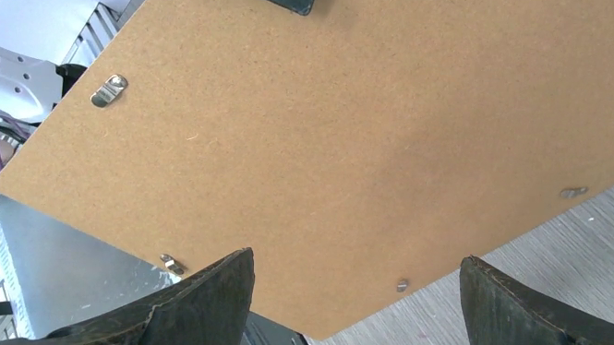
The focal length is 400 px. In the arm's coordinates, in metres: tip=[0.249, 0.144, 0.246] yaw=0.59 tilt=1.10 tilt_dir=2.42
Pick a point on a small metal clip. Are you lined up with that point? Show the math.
Small metal clip: at (115, 85)
Going straight down, the gripper lands at: (476, 271)
Offset right in the image ≈ -0.128 m
Offset up in the image ≈ 0.091 m
Image right, in the arm's axes = (cos(yaw), sin(yaw)) = (cos(0.59), sin(0.59)) = (0.831, 0.556)
Image up, in the arm's axes = (-sin(yaw), cos(yaw)) = (-0.556, 0.831)
Move = offset right × image right + offset up × image up = -0.128 × (0.831, 0.556) + 0.091 × (-0.556, 0.831) = (-0.157, 0.004) m
Goal = tip + move = (0.249, 0.144) + (-0.157, 0.004) = (0.092, 0.148) m
Distance to move = √((-0.157)² + 0.004²) = 0.157 m
Lined up (within 0.02 m)? 0.157 ≥ 0.02, so no
